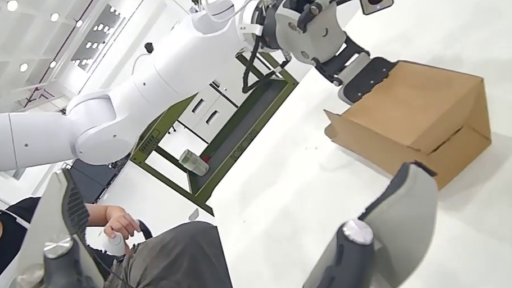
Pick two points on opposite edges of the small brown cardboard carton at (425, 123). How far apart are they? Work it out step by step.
Physical span ≈ 12.7 cm
Opposite edges: (351, 107), (491, 139)
Span in pixels = √((491 - 351)² + (139 - 107)²) = 144 px
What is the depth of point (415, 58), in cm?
36.9
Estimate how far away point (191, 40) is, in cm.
36.9
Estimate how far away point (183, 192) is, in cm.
111.3
